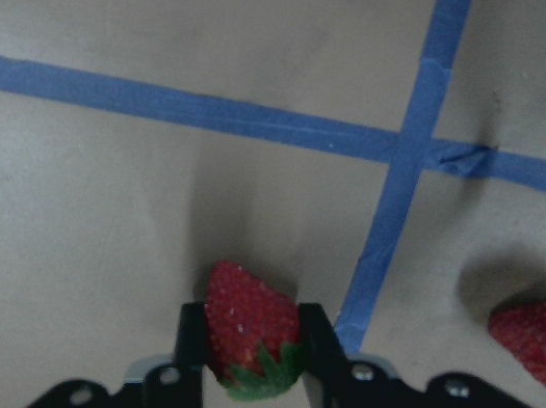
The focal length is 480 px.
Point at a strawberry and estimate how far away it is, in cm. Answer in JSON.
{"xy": [256, 361], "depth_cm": 13.0}
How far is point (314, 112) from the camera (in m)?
0.14
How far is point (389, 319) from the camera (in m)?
0.16
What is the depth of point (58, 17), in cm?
13.3
